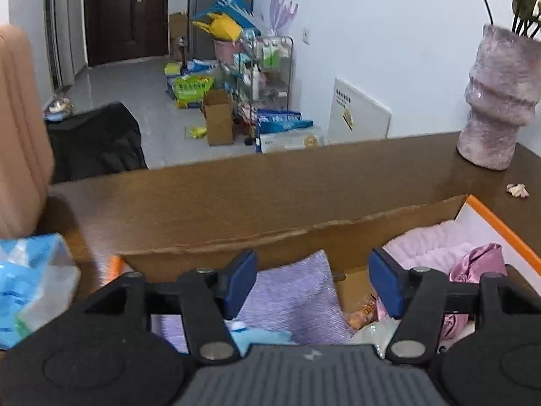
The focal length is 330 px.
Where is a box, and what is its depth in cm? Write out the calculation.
Location: (217, 100)
Opposite edges: (205, 118), (232, 116)
Size in the image = sqrt((232 - 205)**2 + (118 - 116)**2) = 27 px
True size ~ 16.6 cm
Distance = focal length * true size / size in the image = 330 * 16.6 / 27 = 202.9 cm
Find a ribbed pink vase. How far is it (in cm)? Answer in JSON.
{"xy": [508, 71], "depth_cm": 42.6}
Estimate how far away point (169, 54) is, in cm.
383.9
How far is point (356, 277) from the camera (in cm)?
29.6
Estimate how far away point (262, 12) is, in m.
2.28
